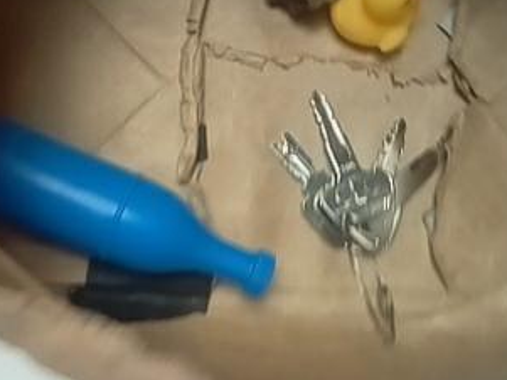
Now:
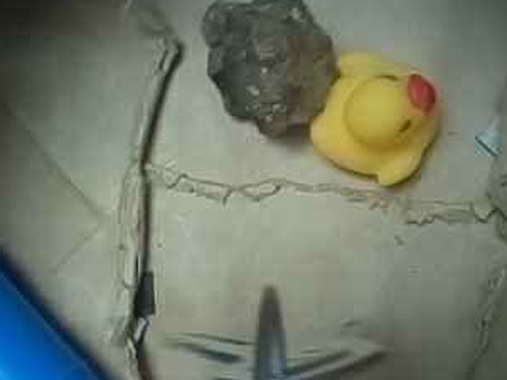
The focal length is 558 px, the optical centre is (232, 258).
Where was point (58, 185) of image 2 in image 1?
[122, 54]
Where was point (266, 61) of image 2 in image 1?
out of view
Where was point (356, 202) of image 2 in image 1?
[357, 70]
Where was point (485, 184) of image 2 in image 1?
[445, 56]
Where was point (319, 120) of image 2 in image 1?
[338, 3]
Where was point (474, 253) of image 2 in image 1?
[438, 105]
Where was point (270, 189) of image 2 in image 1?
[295, 60]
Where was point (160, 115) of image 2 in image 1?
[209, 0]
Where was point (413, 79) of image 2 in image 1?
out of view
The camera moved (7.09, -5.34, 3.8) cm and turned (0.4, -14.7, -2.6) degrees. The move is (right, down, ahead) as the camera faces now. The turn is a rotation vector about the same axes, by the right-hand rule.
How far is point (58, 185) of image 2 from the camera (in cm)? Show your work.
Match in image 1: (122, 54)
Lens distortion: small
With the camera's turn undone = (122, 54) rotated by (-0.4, 14.7, 2.6) degrees = (276, 60)
Parallax in x = 276 - 58 = 218 px
Pixels from centre = 276 - 232 = 44 px
Depth = (focal length × move right - pixels from centre × move ahead) / parallax = (558 × 7.09 - 44 × 3.8) / 218 = (3956.22 - 167.2) / 218 = 3789.02 / 218 = 17.4 cm
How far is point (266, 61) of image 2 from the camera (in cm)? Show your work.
Match in image 1: out of view, so can't triangulate
Depth ≈ 13.3 cm
